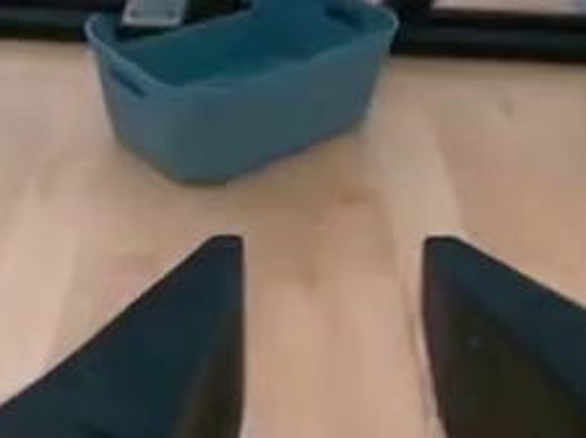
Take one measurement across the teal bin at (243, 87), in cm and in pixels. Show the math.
Actual span ≈ 20.1 cm
Edges: (106, 111), (388, 46)
Span in pixels = √((388 − 106)² + (111 − 46)²) = 289 px
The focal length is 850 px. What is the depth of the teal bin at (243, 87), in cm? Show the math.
Depth = focal length × actual span ÷ span in pixels = 850 × 20.1 ÷ 289 = 59.1 cm
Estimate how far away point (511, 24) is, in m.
0.787
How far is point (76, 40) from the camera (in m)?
0.747
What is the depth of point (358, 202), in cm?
56.1
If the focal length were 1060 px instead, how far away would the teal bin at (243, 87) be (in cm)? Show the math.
Depth = focal length × actual span ÷ span in pixels = 1060 × 20.1 ÷ 289 = 73.7 cm
